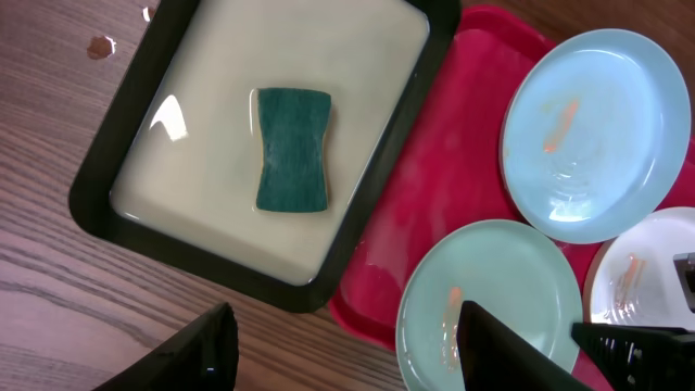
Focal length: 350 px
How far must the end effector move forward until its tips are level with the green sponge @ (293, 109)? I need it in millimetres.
183

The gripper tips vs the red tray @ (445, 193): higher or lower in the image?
Lower

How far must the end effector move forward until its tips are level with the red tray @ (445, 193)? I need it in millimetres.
210

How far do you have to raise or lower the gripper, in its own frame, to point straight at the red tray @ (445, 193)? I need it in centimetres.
down: 6.3

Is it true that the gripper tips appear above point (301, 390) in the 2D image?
Yes

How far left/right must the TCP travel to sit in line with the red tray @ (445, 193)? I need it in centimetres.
right: 8.6

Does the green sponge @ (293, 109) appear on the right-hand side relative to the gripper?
No

